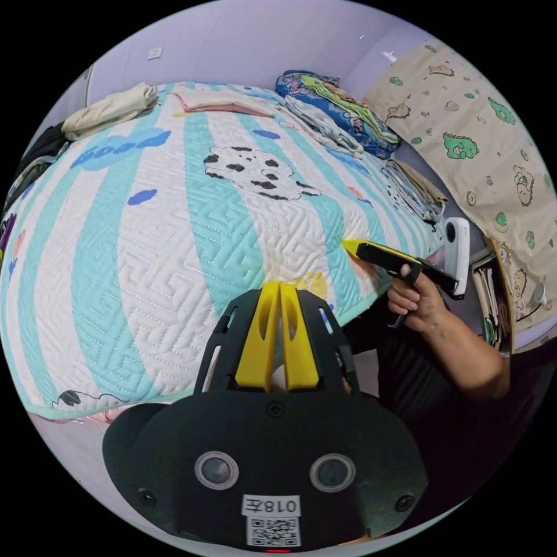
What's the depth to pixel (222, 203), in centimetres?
24.6 centimetres
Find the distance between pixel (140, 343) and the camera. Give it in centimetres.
14.6 centimetres
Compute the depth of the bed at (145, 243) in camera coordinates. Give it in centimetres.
17.8 centimetres
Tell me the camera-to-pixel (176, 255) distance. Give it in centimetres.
19.3 centimetres
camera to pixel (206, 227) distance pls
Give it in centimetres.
22.1 centimetres
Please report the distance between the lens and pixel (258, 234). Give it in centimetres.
24.9 centimetres
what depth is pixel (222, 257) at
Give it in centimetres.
21.8 centimetres
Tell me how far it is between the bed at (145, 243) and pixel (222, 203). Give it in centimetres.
13.9 centimetres
